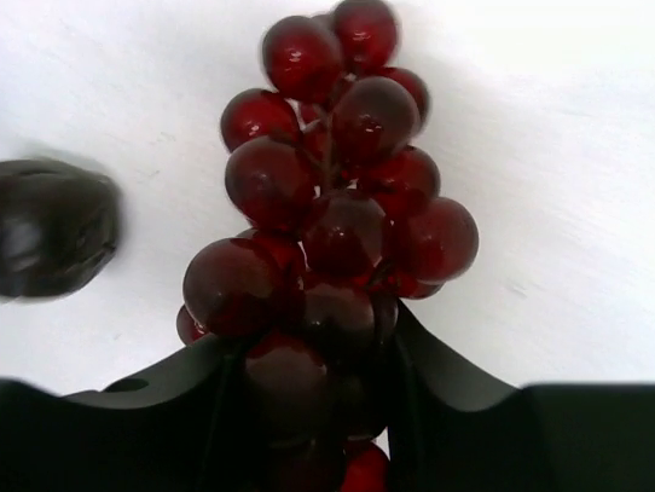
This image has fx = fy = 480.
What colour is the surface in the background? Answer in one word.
White
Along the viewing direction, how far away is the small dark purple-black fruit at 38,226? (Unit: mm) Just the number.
196
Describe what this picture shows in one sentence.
A dark gripper is around a bunch of shiny red grapes above a white surface, with a dark, roundish object partly in view at the left.
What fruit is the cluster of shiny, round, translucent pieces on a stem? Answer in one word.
Grapes
